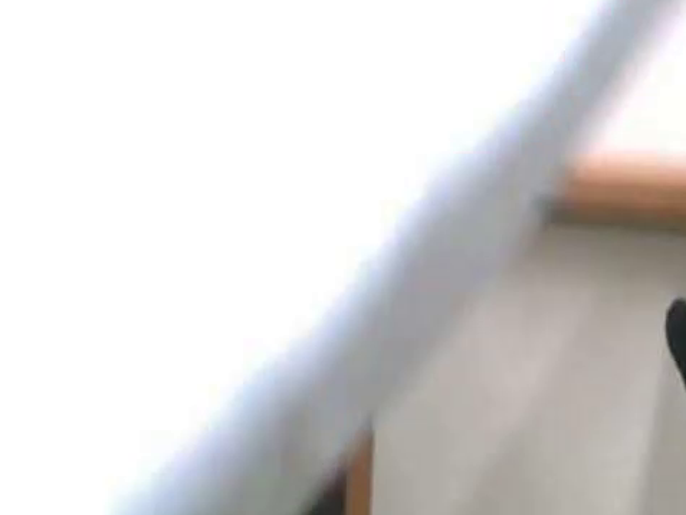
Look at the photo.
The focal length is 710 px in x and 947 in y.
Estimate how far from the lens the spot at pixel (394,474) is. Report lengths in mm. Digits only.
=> 362
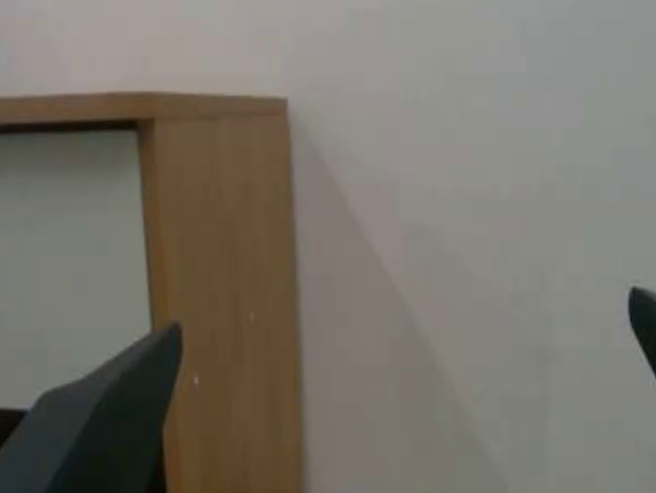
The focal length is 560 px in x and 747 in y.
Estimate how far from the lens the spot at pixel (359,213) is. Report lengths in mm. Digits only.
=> 668
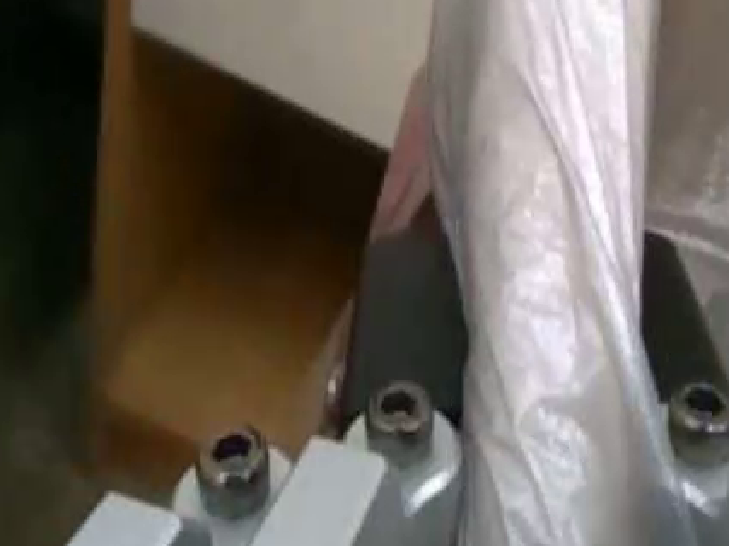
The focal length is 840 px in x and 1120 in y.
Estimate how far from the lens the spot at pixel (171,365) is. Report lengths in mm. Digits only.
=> 585
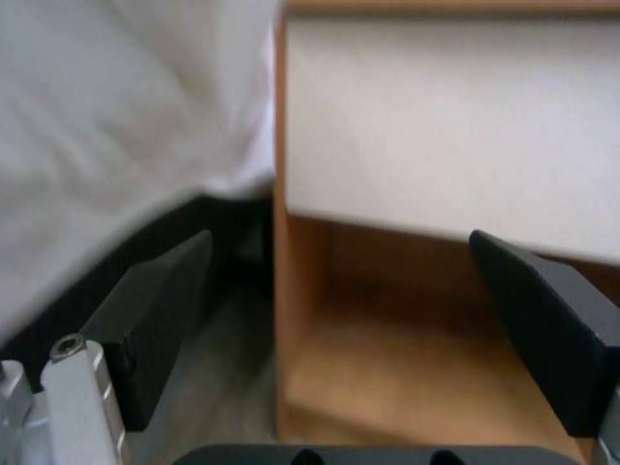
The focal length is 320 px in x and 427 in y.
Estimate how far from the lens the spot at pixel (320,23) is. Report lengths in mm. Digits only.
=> 284
